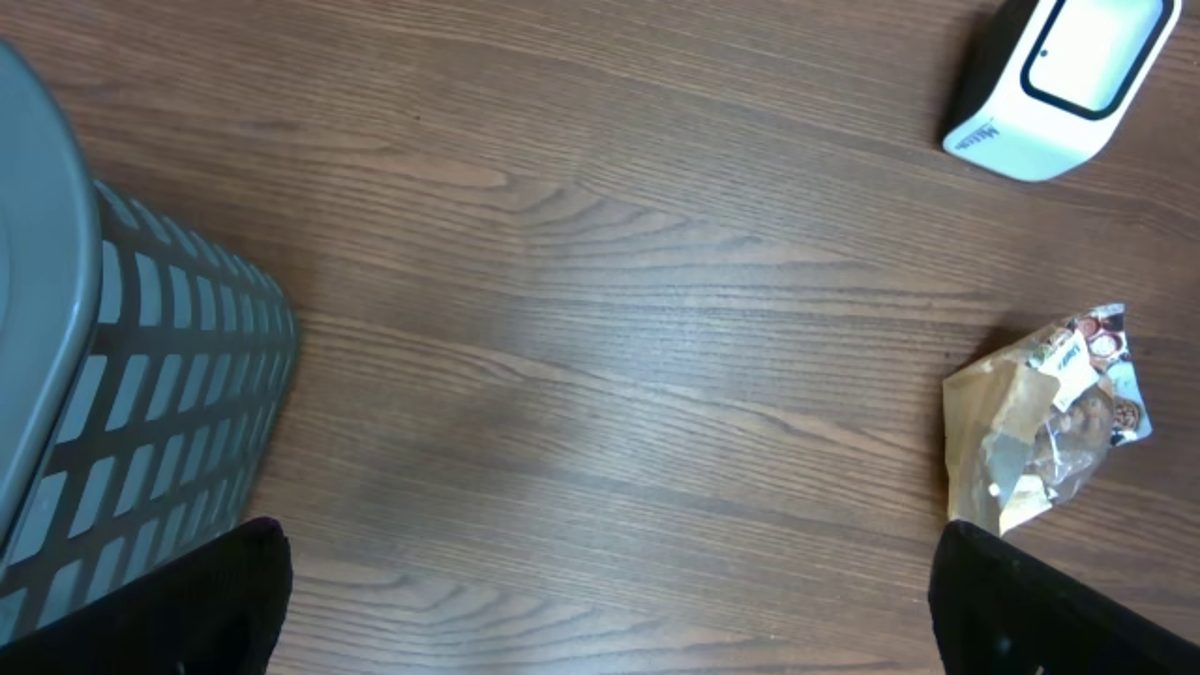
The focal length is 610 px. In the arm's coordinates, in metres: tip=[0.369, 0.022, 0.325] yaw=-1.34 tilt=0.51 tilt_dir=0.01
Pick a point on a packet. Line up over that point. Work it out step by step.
Packet: at (1043, 405)
Spot straight below the gripper: (543, 405)
Offset right in the picture ≈ 0.341 m
Offset up in the picture ≈ 0.003 m
Picture right, in the arm's axes = (cos(yaw), sin(yaw)) = (cos(-1.34), sin(-1.34)) = (0.229, -0.973)
Picture up, in the arm's axes = (-sin(yaw), cos(yaw)) = (0.973, 0.229)
Move = offset right × picture right + offset up × picture up = 0.341 × (0.229, -0.973) + 0.003 × (0.973, 0.229) = (0.081, -0.331) m
Target = tip + move = (0.369, 0.022) + (0.081, -0.331) = (0.450, -0.309) m
Length of the move = √(0.081² + (-0.331)²) = 0.341 m
Already lined up (within 0.02 m)? 0.341 ≥ 0.02, so no
